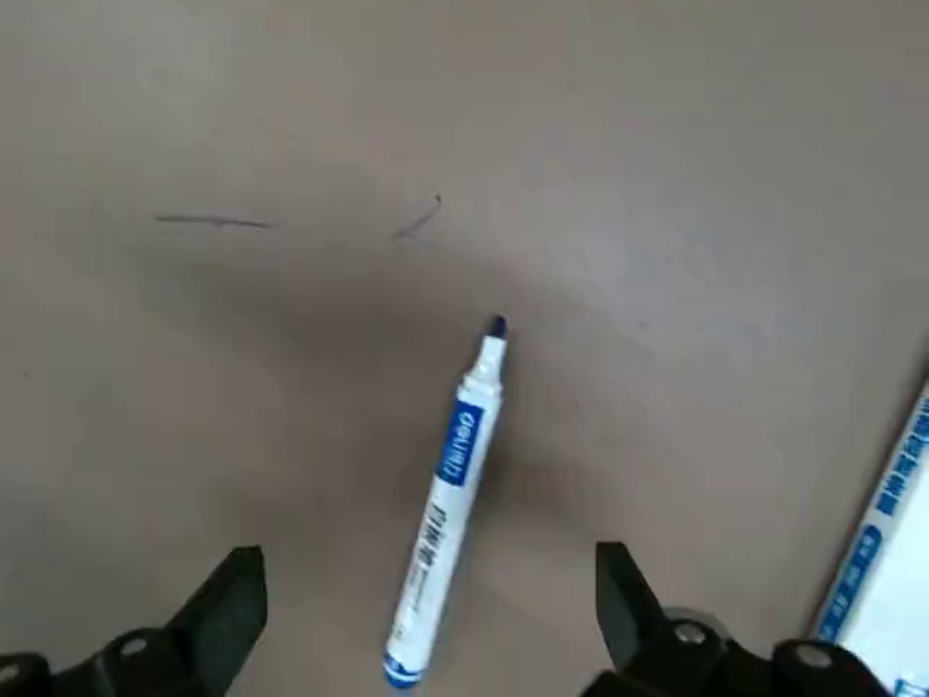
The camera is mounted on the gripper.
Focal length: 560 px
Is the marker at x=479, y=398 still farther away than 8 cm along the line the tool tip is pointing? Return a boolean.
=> false
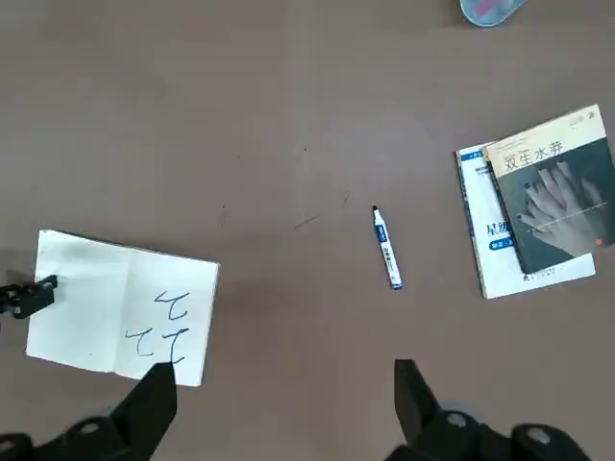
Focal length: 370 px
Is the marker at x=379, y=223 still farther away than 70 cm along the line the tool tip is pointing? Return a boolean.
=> false
